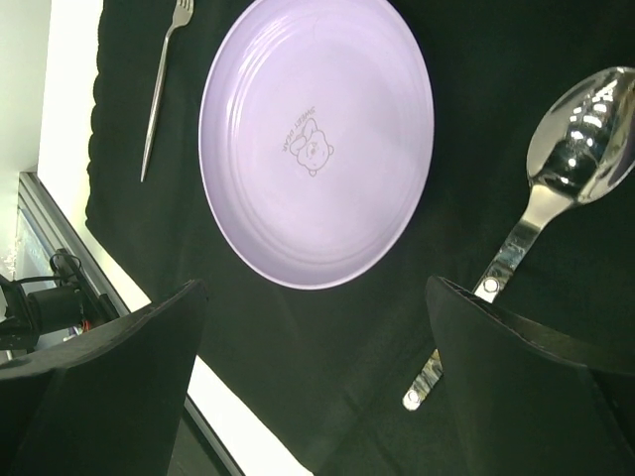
**Question:** Question for the scene: gripper goes 74 cm ahead in its facing direction — is the fork handle near x=166, y=42 still beyond it? Answer in JSON.
**Answer:** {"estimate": false}

**Question:** Give the lateral move that would center the gripper on the fork handle near x=166, y=42. Use centimeters. Answer in JSON. Positive means right.
**Answer:** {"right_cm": -15.2}

